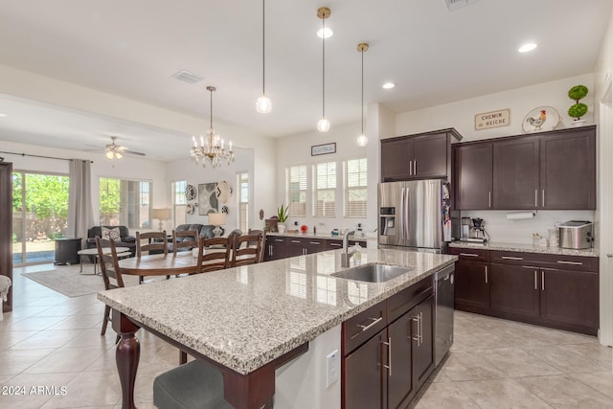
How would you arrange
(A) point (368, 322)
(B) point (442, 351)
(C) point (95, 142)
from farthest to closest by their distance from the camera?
(C) point (95, 142) → (B) point (442, 351) → (A) point (368, 322)

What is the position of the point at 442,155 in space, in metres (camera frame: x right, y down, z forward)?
(1.82, -0.66, 4.16)

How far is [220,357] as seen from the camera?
3.08 feet

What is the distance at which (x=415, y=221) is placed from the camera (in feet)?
13.6

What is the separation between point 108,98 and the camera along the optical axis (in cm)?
420

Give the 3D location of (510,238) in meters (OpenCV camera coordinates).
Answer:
(2.76, 0.47, 4.19)

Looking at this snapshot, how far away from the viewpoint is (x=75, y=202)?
7758mm

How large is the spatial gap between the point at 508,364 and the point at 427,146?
272 centimetres

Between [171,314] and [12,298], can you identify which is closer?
[171,314]

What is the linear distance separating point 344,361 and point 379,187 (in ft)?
11.4

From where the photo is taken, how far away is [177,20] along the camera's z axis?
2.65 metres

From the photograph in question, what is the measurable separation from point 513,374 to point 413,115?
3.84 meters

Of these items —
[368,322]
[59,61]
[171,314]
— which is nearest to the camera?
[171,314]

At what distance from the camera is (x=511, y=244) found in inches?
155

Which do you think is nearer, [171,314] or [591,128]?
[171,314]

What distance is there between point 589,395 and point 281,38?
379 centimetres

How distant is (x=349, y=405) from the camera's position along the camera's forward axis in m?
1.35

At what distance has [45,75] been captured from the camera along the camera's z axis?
361cm

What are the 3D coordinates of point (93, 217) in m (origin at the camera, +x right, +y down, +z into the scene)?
(-5.64, 0.35, 8.18)

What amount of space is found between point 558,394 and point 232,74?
4238mm

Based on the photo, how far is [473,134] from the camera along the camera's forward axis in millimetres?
4492

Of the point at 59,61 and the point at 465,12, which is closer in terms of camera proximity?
the point at 465,12

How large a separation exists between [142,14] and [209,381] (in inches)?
111
